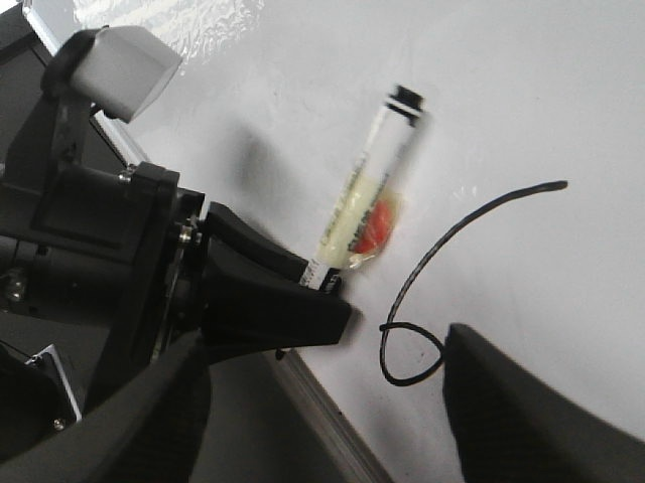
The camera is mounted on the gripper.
Input: The gripper needs to line up with the pen @ (368, 185); what side-to-side move does that take (centimetres)? Return JSON. Positive means left.
Output: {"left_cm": -1.8}
Input: Looking through the wrist camera, do I go up or down to face the pen @ (368, 185) head-on? Return JSON.
Output: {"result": "up"}
